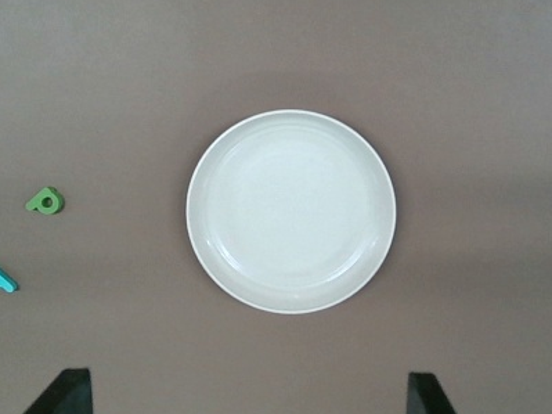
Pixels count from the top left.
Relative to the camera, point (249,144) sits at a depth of 20.1 inches.
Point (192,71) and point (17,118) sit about 7.1 inches from each other.
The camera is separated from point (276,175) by 20.5 inches.
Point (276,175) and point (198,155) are 3.1 inches apart.
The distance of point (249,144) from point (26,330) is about 12.3 inches.
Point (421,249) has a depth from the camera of 20.9 inches.
